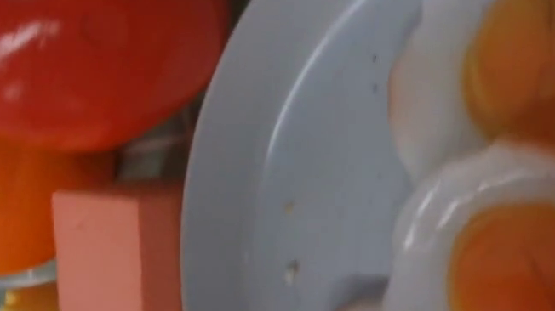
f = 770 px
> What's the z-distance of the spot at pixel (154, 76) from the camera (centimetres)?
About 18.4 centimetres from the camera.
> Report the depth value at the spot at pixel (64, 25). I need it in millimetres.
It's about 169 millimetres away.
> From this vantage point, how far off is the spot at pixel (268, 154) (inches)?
8.0 inches from the camera.
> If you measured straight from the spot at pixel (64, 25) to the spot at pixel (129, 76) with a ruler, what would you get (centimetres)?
Around 1.8 centimetres, point to point.
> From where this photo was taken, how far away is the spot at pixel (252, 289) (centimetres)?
The depth is 20.9 centimetres.
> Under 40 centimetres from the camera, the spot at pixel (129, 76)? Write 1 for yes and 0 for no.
1
